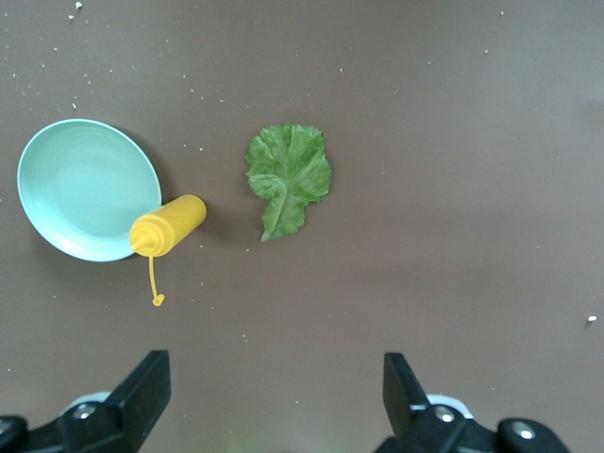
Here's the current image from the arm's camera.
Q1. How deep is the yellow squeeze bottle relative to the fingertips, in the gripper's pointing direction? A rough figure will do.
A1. 222 mm

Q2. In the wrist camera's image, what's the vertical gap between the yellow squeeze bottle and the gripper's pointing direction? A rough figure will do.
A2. 32 mm up

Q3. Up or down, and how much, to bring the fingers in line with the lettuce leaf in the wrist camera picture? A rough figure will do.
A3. 99 mm up

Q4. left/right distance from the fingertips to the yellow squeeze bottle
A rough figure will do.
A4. 140 mm to the left

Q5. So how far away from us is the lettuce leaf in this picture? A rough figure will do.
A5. 499 mm

